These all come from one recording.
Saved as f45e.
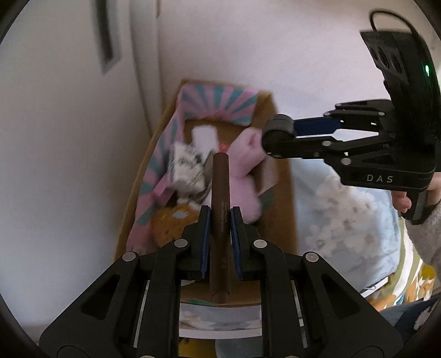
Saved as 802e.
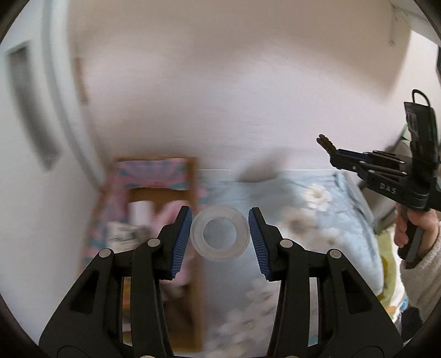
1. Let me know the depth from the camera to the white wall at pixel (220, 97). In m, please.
About 0.27 metres.
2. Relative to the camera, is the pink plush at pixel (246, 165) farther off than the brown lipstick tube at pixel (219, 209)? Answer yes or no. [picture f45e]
yes
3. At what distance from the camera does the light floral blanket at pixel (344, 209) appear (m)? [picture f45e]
Roughly 0.29 metres from the viewpoint.
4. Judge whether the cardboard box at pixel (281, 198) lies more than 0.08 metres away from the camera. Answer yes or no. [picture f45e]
yes
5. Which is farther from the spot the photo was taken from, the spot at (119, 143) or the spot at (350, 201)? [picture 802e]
My answer is the spot at (350, 201).
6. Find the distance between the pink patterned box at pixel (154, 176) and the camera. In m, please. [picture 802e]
I'd estimate 0.34 metres.
